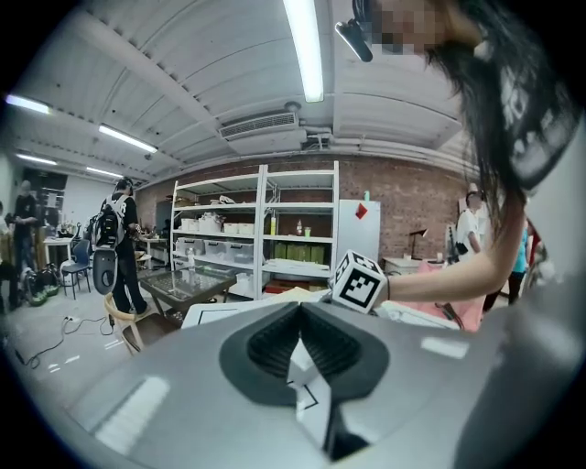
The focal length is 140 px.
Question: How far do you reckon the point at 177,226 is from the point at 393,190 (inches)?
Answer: 171.9 inches

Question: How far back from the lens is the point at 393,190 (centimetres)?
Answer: 210.7 centimetres

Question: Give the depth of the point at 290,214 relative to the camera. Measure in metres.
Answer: 2.382 metres

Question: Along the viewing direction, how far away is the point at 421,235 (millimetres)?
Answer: 2006 millimetres

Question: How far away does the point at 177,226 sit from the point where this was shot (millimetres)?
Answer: 2453 millimetres

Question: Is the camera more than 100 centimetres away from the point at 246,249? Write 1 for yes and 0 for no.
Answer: 1

